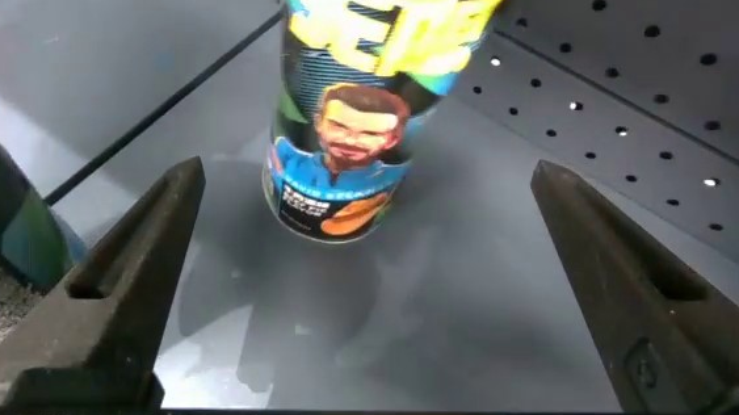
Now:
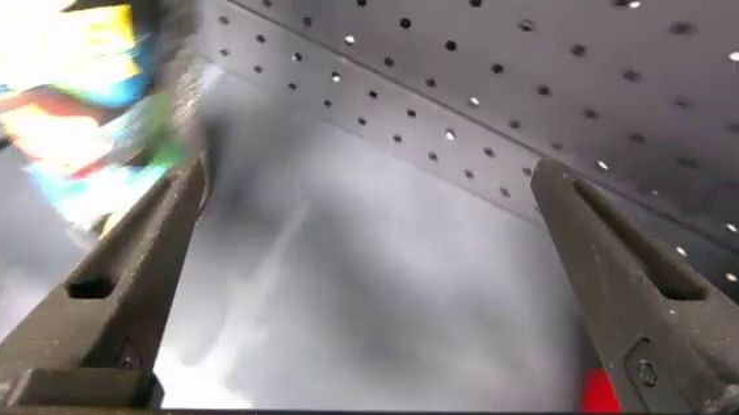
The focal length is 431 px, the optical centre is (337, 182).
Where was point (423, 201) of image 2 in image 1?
hidden
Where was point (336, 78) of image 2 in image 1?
[493, 63]
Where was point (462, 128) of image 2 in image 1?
[637, 126]
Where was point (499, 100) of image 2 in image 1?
[696, 97]
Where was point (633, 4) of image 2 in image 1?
out of view
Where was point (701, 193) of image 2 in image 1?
out of view
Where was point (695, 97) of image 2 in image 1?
out of view
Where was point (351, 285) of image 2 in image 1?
[492, 285]
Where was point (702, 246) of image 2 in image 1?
out of view
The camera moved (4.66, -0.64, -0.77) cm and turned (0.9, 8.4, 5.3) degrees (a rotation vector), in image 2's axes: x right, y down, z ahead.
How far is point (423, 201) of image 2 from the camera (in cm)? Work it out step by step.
Same point in image 1: hidden, so can't triangulate
Depth ≈ 28.5 cm
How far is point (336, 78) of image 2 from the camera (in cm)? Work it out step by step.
Same point in image 1: (493, 63)
Lens distortion: small
Corrected for the turn = (493, 63) rotated by (-0.9, -8.4, -5.3) degrees = (414, 64)
Shift in x = 414 − 336 = 78 px
Pixels from centre = 414 − 337 = 77 px
Depth = (focal length × move right − pixels from centre × move ahead) ÷ shift = (431 × 4.66 − 77 × (-0.77)) ÷ 78 = (2008.46 − (-59.29)) ÷ 78 = 2067.75 ÷ 78 = 26.5 cm
